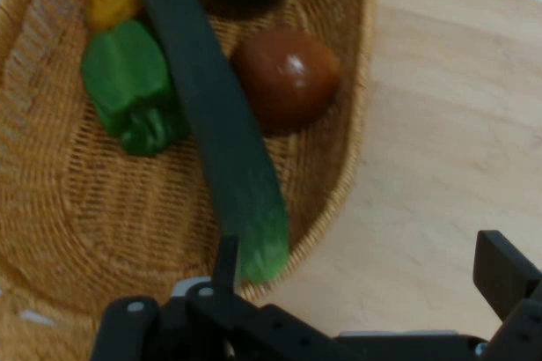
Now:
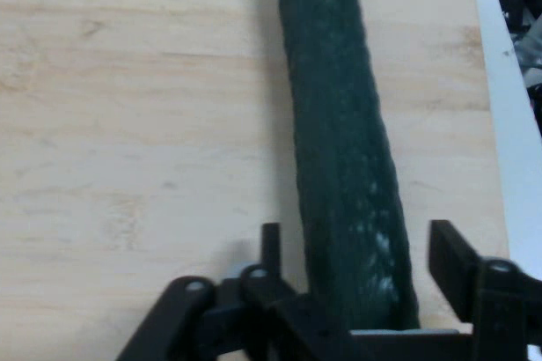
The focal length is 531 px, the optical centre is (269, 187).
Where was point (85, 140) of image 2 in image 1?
[528, 216]
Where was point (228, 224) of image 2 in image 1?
out of view
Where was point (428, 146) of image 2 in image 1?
out of view
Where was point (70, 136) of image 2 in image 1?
[518, 211]
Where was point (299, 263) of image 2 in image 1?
out of view
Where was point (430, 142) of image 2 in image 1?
out of view
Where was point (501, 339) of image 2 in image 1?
on the gripper
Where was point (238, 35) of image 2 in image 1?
out of view
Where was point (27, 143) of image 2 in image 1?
[491, 207]
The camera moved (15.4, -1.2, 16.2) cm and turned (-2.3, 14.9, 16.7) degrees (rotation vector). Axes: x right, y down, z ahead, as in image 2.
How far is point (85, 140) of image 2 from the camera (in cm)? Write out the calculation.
In image 1: (528, 216)
Lens distortion: small
Without the rotation = (528, 216) rotated by (2.3, -14.9, -16.7) degrees = (370, 143)
Disparity in x = 370 − 85 = 285 px
Pixels from centre = 370 − 269 = 101 px
Depth = (focal length × move right − pixels from centre × move ahead) / disparity = (531 × 15.4 − 101 × 16.2) / 285 = (8177.4 − 1636.2) / 285 = 6541.2 / 285 = 23.0 cm
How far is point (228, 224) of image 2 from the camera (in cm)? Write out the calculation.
In image 1: out of view, so can't triangulate
Estimated depth ≈ 22.4 cm
